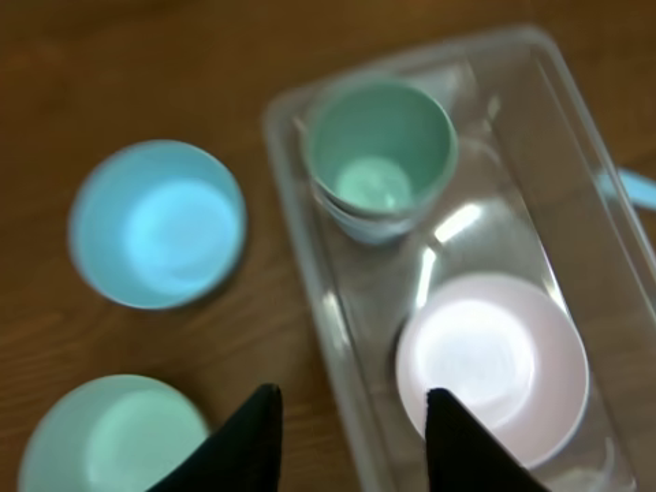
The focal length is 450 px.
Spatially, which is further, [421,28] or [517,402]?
[421,28]

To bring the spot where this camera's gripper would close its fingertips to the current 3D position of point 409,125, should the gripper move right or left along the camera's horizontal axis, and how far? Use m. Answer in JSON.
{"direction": "right", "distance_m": 0.043}

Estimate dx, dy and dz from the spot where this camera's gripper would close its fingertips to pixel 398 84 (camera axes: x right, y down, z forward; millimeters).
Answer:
(32, -120, 139)

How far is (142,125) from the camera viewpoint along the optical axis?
0.391 metres

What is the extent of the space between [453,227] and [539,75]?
0.122 metres

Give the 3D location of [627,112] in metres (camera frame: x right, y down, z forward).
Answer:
(0.247, -0.110, 0.347)

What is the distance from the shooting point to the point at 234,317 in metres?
0.345

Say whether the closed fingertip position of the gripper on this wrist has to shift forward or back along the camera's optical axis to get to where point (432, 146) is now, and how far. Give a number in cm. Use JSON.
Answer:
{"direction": "forward", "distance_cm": 15.8}

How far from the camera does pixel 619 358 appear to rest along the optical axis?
0.898ft

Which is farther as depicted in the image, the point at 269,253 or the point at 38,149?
the point at 38,149

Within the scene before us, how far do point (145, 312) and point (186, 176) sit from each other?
111 millimetres

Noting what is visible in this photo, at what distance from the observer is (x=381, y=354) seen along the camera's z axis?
12.86 inches

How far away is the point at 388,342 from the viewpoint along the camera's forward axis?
0.328m

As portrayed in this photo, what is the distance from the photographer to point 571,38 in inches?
14.47

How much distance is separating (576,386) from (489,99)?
207 millimetres

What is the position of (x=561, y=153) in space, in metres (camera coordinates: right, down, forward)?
(0.149, -0.059, 0.273)

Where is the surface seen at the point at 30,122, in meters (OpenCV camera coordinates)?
(-0.259, -0.108, 0.403)

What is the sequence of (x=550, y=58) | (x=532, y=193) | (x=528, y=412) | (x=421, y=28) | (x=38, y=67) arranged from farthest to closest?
1. (x=38, y=67)
2. (x=421, y=28)
3. (x=532, y=193)
4. (x=528, y=412)
5. (x=550, y=58)

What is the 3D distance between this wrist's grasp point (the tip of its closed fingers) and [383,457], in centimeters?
24.6

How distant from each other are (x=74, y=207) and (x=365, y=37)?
0.938 feet

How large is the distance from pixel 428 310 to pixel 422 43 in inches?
9.31

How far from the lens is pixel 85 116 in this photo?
39.9 centimetres

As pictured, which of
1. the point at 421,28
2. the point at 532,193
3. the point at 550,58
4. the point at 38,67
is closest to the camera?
the point at 550,58

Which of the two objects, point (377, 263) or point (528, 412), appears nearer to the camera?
point (528, 412)

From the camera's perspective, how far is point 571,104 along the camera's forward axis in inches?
9.89

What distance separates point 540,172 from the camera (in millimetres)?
306

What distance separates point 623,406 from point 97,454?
37.0 cm
